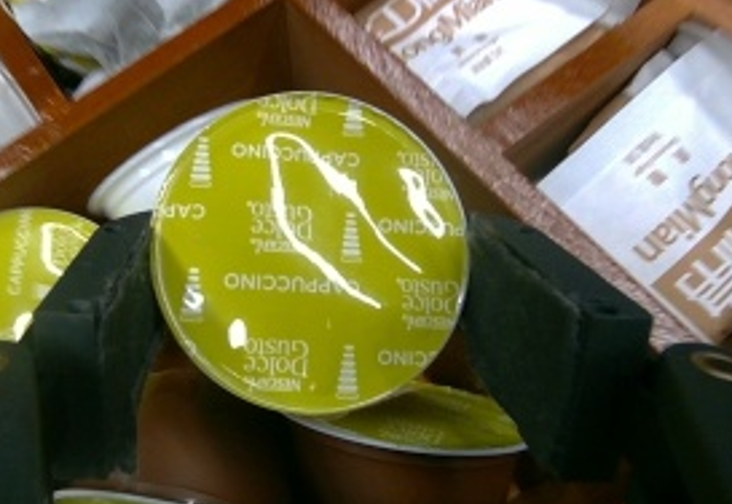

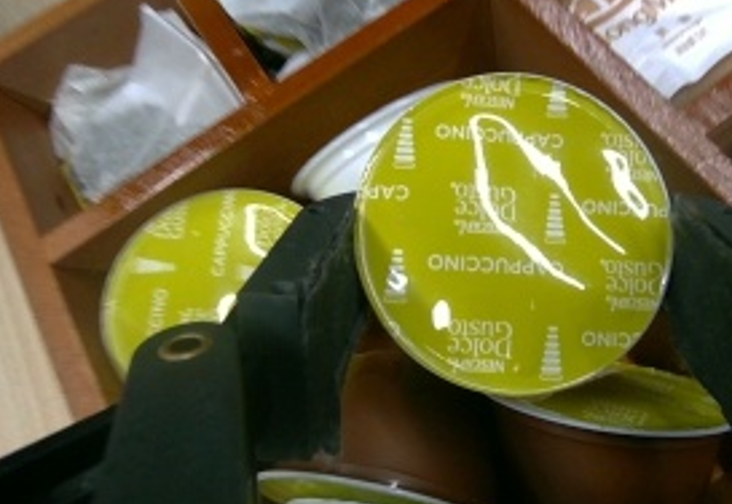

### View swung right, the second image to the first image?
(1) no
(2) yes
(2) yes

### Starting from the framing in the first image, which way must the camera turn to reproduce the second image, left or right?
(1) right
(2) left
(2) left

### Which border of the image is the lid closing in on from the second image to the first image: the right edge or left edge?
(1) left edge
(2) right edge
(1) left edge

